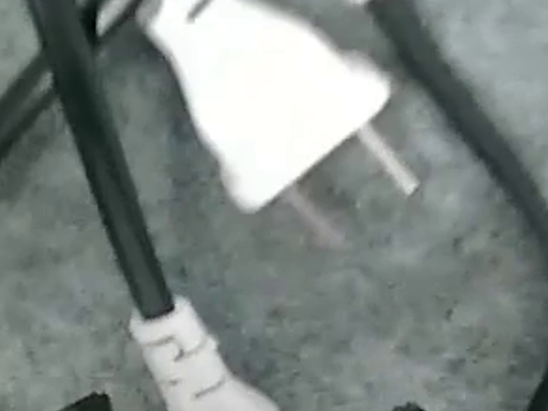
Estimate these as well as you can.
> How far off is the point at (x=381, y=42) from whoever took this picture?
0.123 m, roughly.
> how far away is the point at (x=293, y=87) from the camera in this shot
0.112 m.
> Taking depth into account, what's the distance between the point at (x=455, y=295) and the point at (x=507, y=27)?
That's roughly 0.042 m.
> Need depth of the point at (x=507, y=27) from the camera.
Roughly 0.126 m from the viewpoint.
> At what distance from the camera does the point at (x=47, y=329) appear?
I'd say 0.131 m.
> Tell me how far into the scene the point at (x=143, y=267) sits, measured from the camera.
0.121 m.
